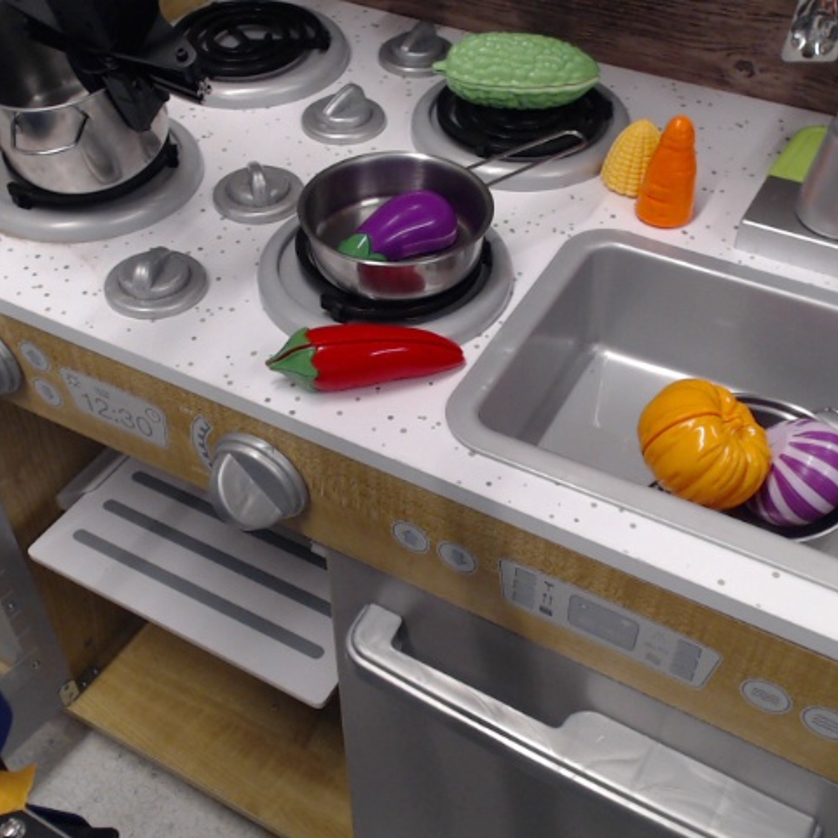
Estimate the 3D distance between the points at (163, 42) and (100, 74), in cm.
5.1
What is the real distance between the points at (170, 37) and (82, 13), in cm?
4.0
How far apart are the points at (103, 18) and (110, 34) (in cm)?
1.0
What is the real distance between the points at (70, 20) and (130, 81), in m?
0.037
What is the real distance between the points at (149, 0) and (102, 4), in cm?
3.4
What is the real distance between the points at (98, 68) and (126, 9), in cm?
4.1
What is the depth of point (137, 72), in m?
0.507
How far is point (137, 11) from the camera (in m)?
0.498
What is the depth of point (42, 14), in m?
0.503
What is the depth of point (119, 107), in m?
0.552
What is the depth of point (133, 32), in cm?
49.6
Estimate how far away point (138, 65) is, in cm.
50.6
